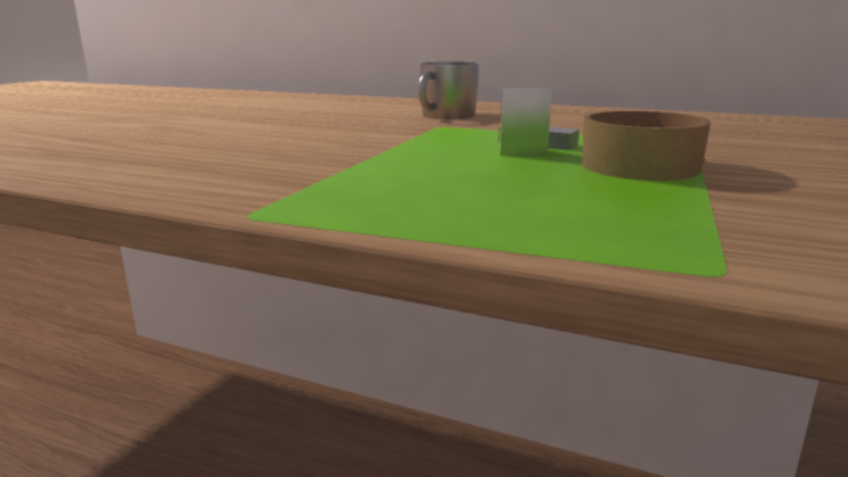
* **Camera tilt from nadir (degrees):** 70
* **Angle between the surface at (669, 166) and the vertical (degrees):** 3
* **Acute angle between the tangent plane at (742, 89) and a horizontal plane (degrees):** 90
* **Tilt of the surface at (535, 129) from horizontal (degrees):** 90
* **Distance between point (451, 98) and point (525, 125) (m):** 0.244
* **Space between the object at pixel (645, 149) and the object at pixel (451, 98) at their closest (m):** 0.269
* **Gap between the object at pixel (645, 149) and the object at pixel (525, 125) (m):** 0.036
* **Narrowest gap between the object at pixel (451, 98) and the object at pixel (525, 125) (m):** 0.200
